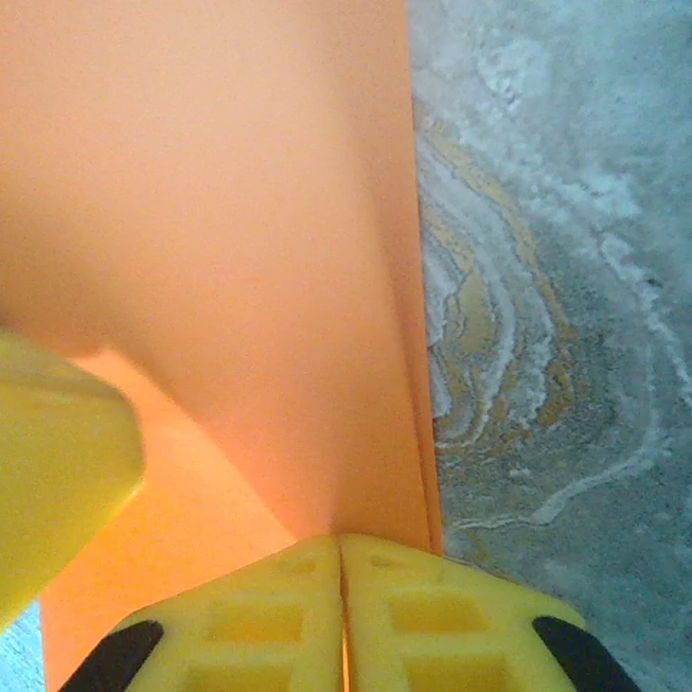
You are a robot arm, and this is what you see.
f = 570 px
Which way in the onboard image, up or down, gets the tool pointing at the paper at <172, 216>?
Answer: up
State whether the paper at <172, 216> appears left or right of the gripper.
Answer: left
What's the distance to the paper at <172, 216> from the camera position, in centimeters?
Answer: 8.3 centimetres
